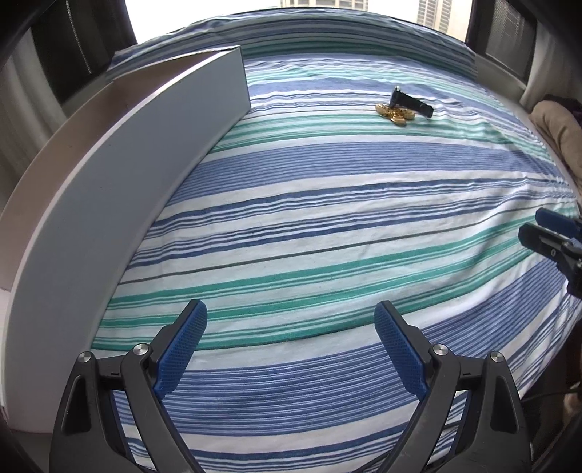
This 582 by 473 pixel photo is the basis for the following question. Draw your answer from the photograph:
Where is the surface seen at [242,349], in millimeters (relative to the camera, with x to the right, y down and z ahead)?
(-32, 74, 139)

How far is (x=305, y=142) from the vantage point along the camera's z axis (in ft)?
0.771

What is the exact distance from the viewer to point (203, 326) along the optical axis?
0.348 feet

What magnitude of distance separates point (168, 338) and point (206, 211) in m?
0.139

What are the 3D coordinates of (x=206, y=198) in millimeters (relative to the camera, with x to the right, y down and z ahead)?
(-79, -41, 202)

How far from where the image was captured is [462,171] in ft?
0.681

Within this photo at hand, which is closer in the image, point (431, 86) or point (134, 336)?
point (134, 336)

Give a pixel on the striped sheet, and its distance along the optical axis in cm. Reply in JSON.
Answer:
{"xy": [327, 225], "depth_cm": 18.1}

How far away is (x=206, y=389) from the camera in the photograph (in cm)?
12.4

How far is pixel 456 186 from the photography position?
0.197 meters

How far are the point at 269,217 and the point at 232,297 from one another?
7.3 cm

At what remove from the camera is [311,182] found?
0.668 feet

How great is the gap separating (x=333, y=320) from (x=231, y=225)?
111mm

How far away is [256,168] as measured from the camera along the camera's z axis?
0.714 feet

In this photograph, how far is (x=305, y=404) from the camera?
11.8cm

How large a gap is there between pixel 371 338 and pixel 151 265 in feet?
0.616

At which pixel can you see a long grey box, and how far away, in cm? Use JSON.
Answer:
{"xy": [108, 218], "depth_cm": 13.9}

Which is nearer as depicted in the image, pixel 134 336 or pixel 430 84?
pixel 134 336
